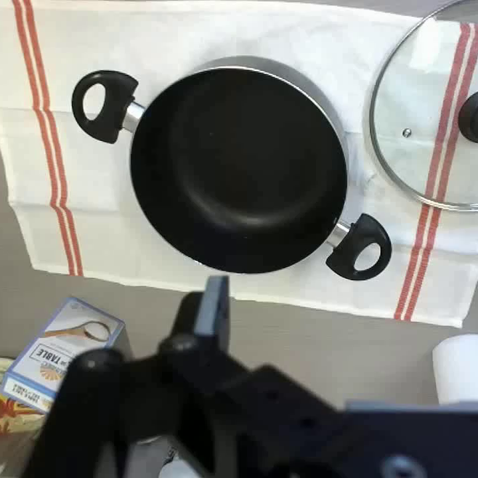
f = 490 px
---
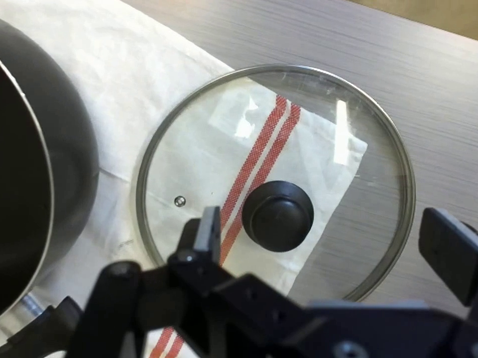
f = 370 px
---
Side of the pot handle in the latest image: left.
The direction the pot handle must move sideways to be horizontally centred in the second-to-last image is left.
